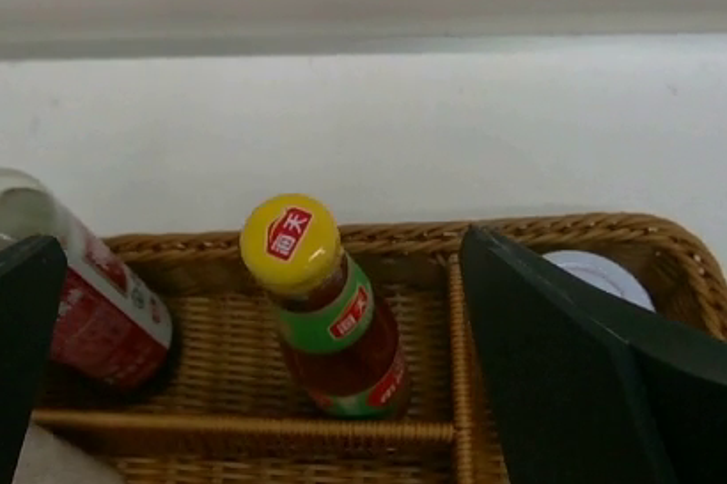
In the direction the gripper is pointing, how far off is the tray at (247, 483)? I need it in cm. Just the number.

2.2

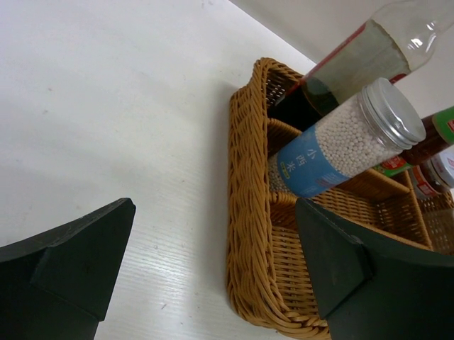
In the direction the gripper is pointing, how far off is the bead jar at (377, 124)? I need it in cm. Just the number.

7.1

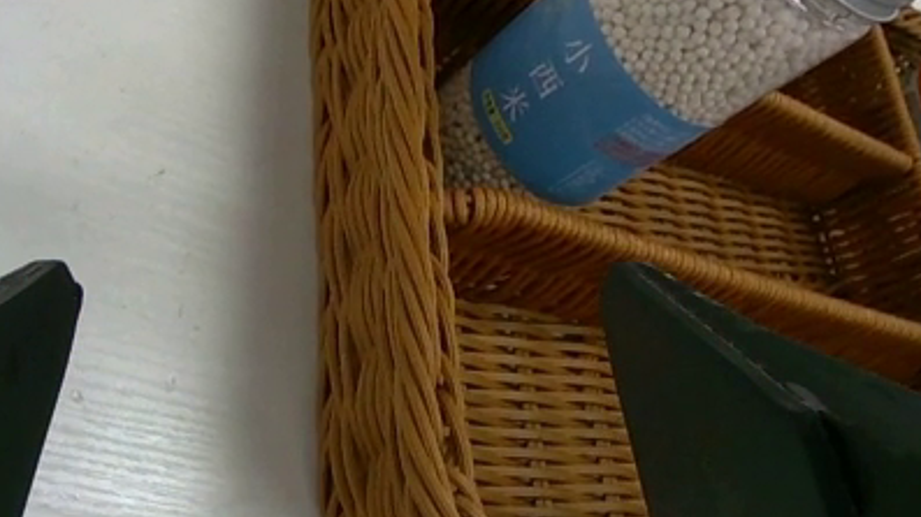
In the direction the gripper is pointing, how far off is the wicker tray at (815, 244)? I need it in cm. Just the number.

15.8

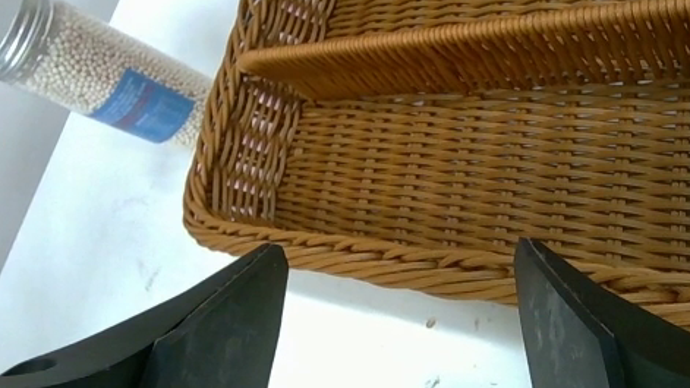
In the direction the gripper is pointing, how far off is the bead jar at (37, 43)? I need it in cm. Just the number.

18.1

